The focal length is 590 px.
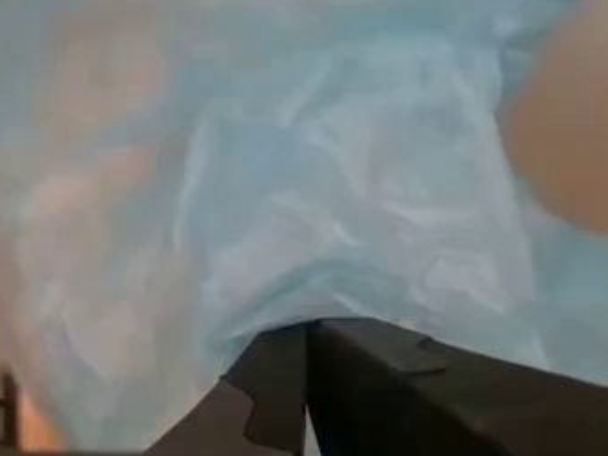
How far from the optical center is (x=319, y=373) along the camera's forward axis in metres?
0.084

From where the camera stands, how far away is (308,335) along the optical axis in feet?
0.301

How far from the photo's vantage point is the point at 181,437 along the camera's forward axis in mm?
60

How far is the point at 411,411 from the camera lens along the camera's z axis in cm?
6.5

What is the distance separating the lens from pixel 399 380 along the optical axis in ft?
0.220

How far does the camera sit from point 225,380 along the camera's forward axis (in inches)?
2.92

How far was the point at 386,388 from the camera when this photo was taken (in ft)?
0.231
